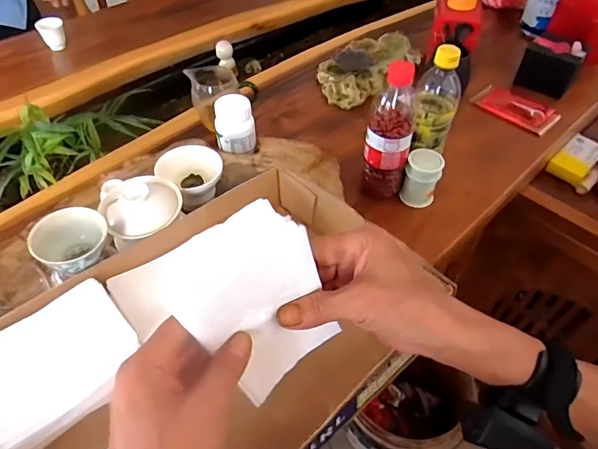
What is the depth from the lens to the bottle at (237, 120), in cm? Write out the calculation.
Edges: (231, 93), (238, 154)
True span across the view ≈ 9.4 cm
Span in the image = √((238 − 231)² + (154 − 93)²) = 61 px
Focal length ≈ 450 px
Distance = focal length × true span ÷ span in the image = 450 × 9.4 ÷ 61 = 69.3 cm
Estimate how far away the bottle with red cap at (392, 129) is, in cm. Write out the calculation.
Edges: (399, 60), (380, 197)
True span across the view ≈ 19.5 cm
Span in the image = √((399 − 380)² + (197 − 60)²) = 138 px
Distance = focal length × true span ÷ span in the image = 450 × 19.5 ÷ 138 = 63.6 cm
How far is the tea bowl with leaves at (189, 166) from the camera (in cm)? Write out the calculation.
Edges: (171, 149), (213, 198)
True span across the view ≈ 8.6 cm
Span in the image = √((213 − 171)² + (198 − 149)²) = 65 px
Distance = focal length × true span ÷ span in the image = 450 × 8.6 ÷ 65 = 59.5 cm
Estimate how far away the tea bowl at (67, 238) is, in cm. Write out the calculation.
Edges: (26, 242), (107, 242)
True span across the view ≈ 8.5 cm
Span in the image = 107 − 26 = 81 px
Distance = focal length × true span ÷ span in the image = 450 × 8.5 ÷ 81 = 47.2 cm
